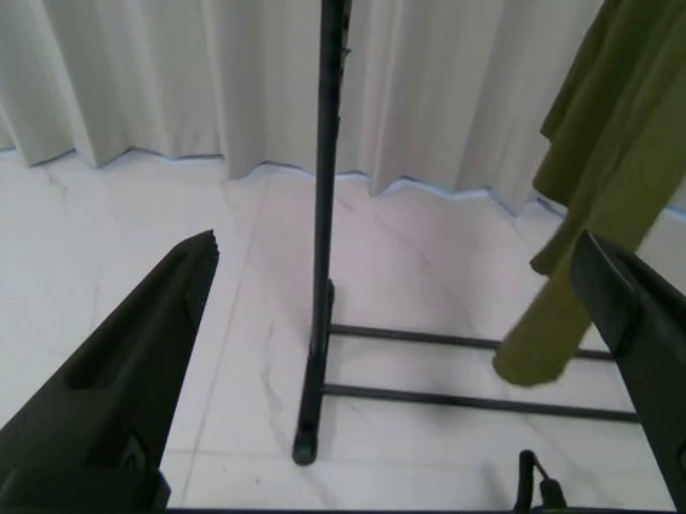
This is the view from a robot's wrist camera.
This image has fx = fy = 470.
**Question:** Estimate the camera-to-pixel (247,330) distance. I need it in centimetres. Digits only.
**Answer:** 96.4

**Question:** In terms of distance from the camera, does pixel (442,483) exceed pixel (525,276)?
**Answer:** No

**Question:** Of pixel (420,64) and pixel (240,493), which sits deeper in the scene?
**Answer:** pixel (420,64)

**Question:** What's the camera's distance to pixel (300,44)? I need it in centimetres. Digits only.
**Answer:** 113.7

